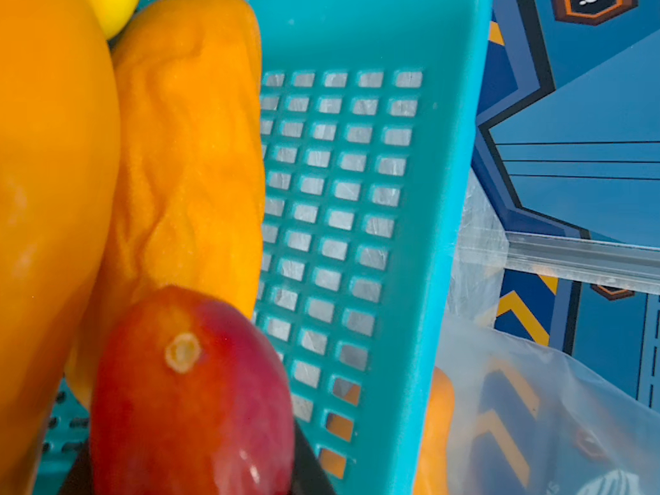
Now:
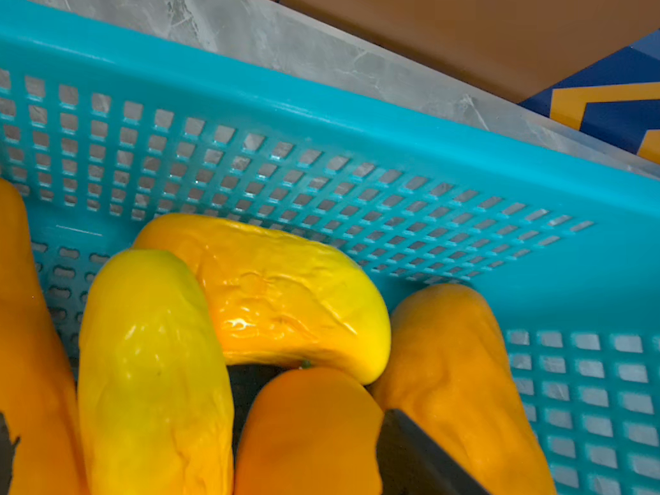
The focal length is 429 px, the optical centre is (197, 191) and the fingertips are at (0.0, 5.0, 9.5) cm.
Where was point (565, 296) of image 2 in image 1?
[331, 32]
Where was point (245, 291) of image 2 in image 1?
out of view
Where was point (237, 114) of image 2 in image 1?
out of view
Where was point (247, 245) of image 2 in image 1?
out of view
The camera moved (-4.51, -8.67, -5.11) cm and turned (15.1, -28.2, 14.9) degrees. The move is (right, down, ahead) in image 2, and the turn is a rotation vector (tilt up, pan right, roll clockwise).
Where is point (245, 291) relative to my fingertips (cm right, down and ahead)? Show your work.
Same point in image 1: out of view, so can't triangulate
Depth ≈ 16.5 cm
Right of the camera ≈ 1.8 cm
Down from the camera ≈ 3.6 cm
Offset = (right, down, depth) - fingertips = (1.8, 3.6, 16.5) - (0.0, 5.0, 9.5) = (1.8, -1.4, 7.0) cm
Between the fingers? no
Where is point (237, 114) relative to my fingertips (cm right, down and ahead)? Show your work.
Same point in image 1: out of view, so can't triangulate
Depth ≈ 13.7 cm
Right of the camera ≈ 1.3 cm
Down from the camera ≈ -2.3 cm
Offset = (right, down, depth) - fingertips = (1.3, -2.3, 13.7) - (0.0, 5.0, 9.5) = (1.3, -7.3, 4.2) cm
Between the fingers? no
